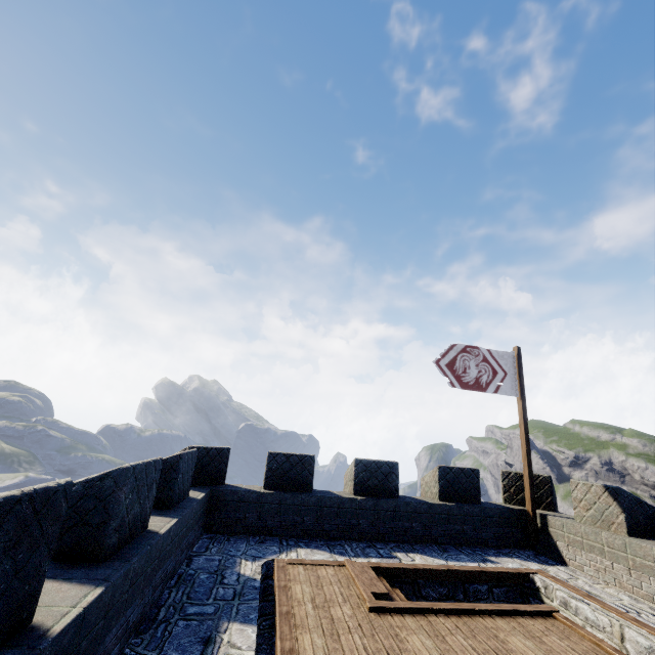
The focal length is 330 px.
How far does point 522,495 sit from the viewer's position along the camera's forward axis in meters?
9.95

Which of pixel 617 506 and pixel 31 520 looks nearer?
pixel 31 520

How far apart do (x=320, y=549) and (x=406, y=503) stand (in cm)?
273

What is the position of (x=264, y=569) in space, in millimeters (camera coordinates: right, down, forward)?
(-1285, 4940, 6684)

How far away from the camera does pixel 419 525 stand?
29.4ft

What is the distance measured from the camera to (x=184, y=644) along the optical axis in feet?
13.0

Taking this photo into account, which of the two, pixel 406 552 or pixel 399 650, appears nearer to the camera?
pixel 399 650

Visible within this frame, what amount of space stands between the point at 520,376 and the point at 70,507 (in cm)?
1106

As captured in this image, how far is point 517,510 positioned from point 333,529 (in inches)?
214

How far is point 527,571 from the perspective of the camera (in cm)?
739

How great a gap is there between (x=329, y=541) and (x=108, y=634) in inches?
239

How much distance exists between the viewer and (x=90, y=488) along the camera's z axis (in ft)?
12.2

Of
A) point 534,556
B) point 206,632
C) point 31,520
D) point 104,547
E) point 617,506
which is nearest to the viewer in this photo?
point 31,520

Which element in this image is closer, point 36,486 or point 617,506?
point 36,486

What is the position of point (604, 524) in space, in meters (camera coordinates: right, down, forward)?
(6.46, 4.60, 7.64)

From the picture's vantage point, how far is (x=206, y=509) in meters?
8.02

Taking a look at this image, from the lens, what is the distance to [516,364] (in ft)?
34.1

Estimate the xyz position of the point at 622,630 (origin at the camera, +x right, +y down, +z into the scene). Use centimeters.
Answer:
(490, 503, 543)

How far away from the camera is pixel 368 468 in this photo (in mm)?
9461

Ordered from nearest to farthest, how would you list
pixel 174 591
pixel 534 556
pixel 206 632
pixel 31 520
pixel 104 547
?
pixel 31 520, pixel 104 547, pixel 206 632, pixel 174 591, pixel 534 556

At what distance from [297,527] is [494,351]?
776cm

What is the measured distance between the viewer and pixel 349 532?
8641mm

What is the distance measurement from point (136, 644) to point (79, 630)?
1832mm
